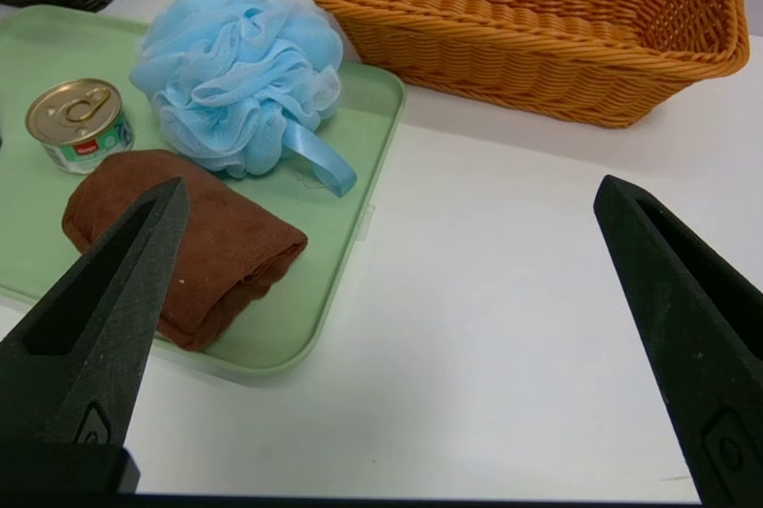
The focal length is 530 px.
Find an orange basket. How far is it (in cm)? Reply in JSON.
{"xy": [559, 17], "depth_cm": 47.5}
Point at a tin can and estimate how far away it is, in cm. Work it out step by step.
Position in the image: (79, 125)
Endpoints: (43, 146), (120, 101)
Apparent span = √((120 − 43)² + (146 − 101)²) = 89 px
Actual span ≈ 5.9 cm
Depth = focal length × actual span / apparent span = 530 × 5.9 / 89 = 35.1 cm
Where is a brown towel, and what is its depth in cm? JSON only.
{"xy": [238, 248], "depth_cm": 28.0}
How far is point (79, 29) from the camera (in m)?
0.481
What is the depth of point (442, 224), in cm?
35.5
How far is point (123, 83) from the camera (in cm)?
43.8
